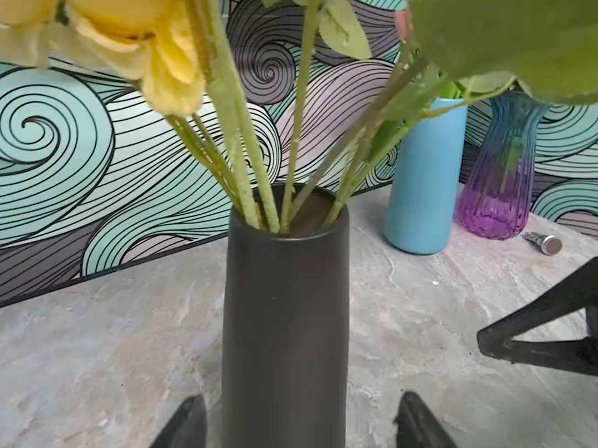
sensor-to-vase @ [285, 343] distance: 23.1 centimeters.
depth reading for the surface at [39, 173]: 45.6 centimeters.
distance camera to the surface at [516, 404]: 36.5 centimeters.
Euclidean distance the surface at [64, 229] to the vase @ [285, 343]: 40.5 centimeters.
